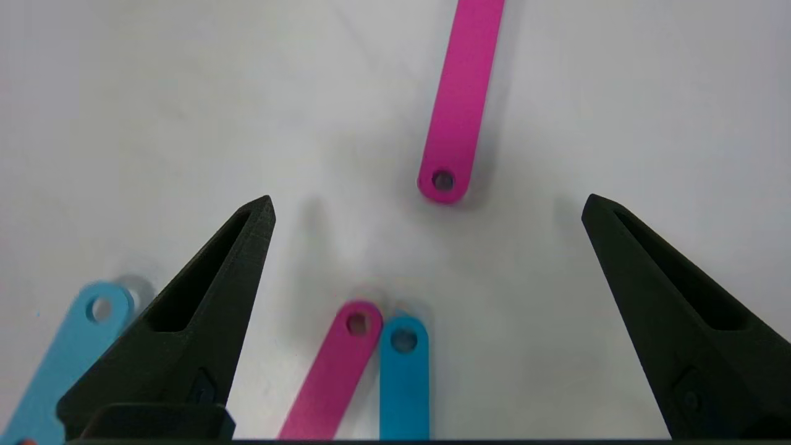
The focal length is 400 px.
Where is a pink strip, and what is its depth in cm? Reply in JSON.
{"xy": [454, 128], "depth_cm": 16.0}
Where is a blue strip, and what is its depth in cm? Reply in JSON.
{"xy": [405, 365], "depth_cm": 14.6}
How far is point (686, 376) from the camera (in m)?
0.080
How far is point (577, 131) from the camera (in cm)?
17.5
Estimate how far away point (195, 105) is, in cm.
17.4
